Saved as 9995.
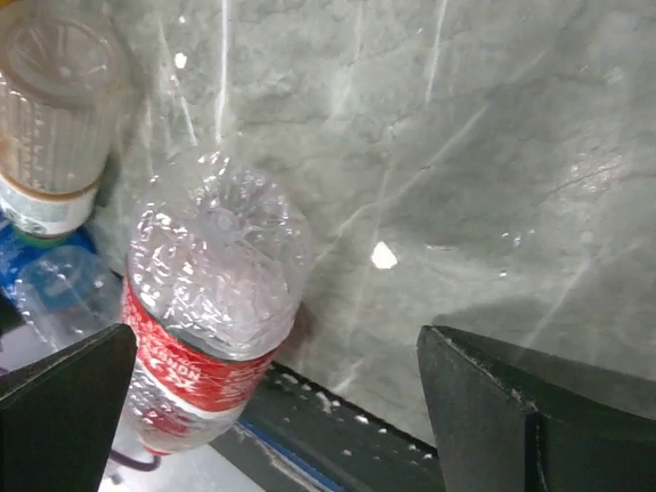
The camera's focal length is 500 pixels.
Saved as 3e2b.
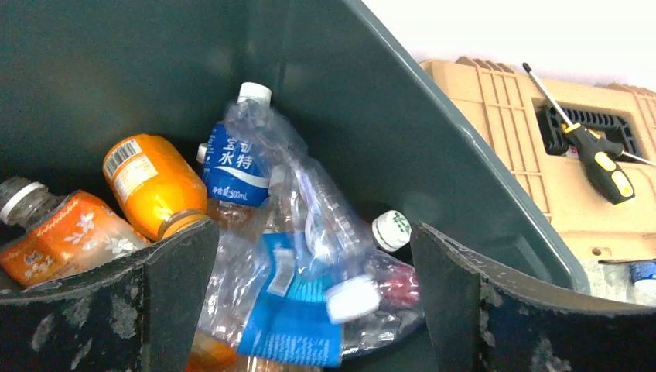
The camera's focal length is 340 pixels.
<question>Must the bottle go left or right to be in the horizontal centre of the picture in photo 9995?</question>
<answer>right</answer>
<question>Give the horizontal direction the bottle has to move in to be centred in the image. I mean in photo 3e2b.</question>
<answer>right</answer>
